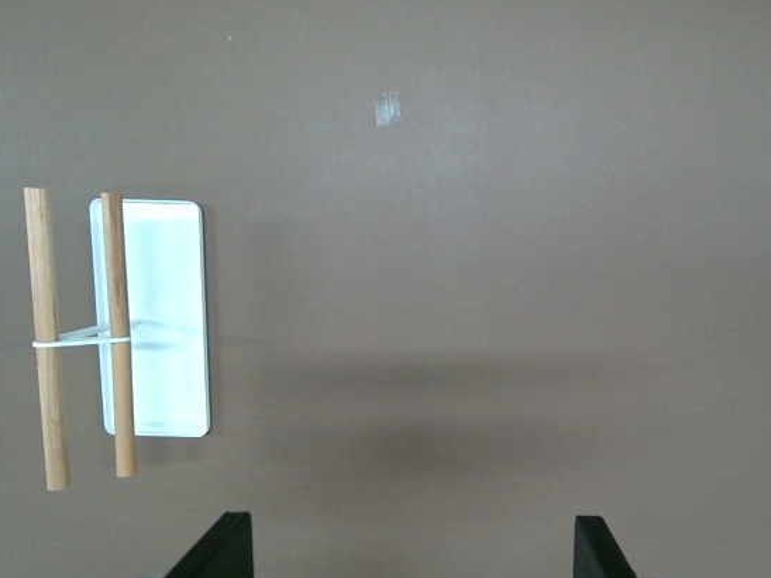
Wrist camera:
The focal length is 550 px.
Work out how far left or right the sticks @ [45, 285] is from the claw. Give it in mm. 302 mm to the left or so.
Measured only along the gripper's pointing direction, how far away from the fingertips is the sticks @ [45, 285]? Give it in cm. About 26 cm.
